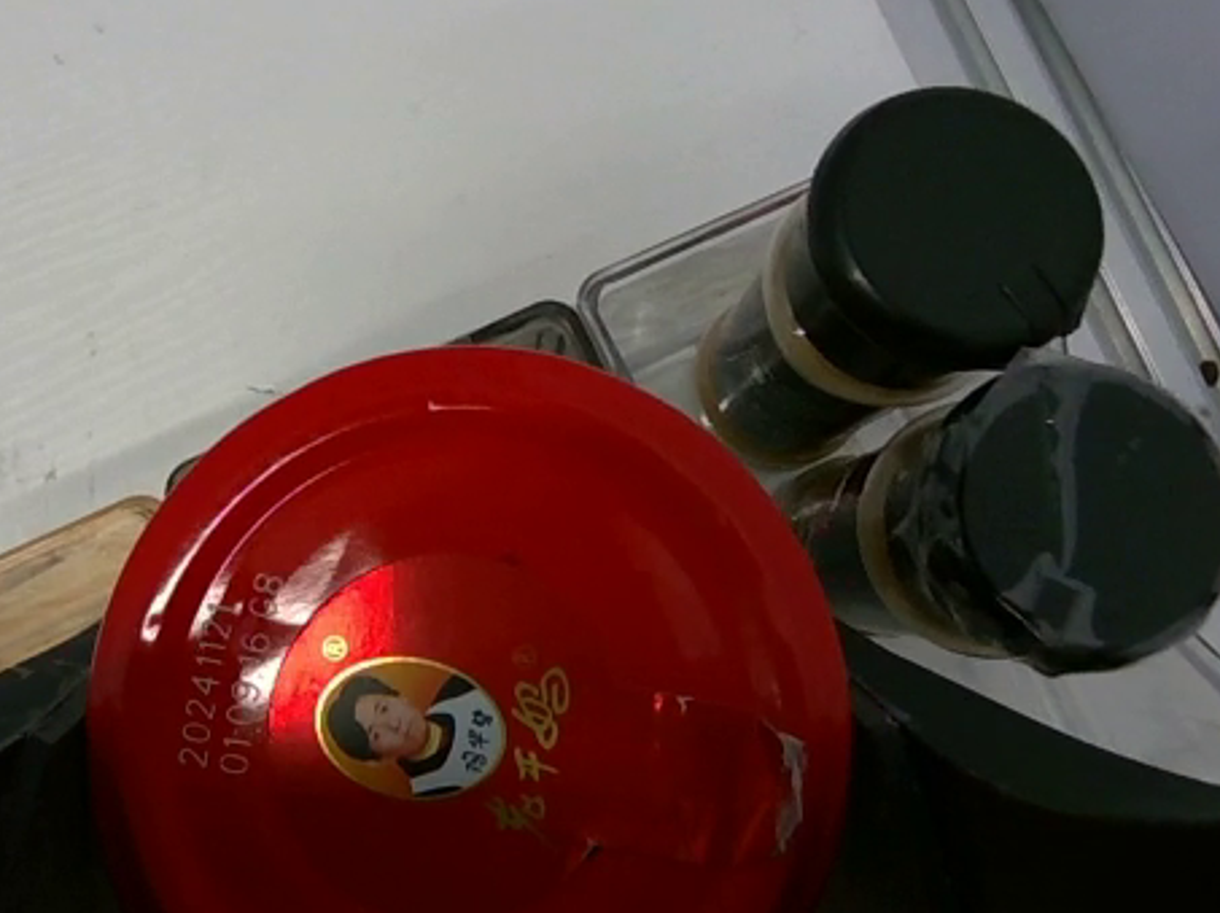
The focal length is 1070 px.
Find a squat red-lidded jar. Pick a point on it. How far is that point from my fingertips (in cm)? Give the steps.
Where the fingertips would meet: at (470, 586), depth ≈ 14.9 cm
Squat red-lidded jar: at (469, 709), depth ≈ 8.7 cm
Ahead = object depth - fingertip depth = 8.7 - 14.9 = -6.2 cm
Right of the fingertips ≈ 0.0 cm
Down from the fingertips ≈ 0.1 cm
Distance = sqrt(ahead^2 + right^2 + down^2) = sqrt((-6.2)^2 + 0.0^2 + 0.1^2) = 6.2 cm
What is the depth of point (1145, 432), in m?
0.136
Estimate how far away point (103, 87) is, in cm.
26.8
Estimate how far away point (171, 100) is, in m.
0.267
